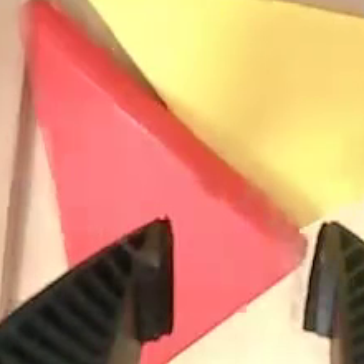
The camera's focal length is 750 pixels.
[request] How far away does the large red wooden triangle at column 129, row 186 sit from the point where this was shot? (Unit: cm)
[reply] around 15.3 cm
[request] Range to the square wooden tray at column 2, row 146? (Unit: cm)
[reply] around 15.6 cm
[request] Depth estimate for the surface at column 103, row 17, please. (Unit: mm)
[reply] around 141 mm
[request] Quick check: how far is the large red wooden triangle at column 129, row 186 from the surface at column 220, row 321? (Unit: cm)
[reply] around 3.6 cm
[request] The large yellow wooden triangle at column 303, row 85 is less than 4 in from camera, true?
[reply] no
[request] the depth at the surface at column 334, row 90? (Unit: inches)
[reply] around 5.6 in
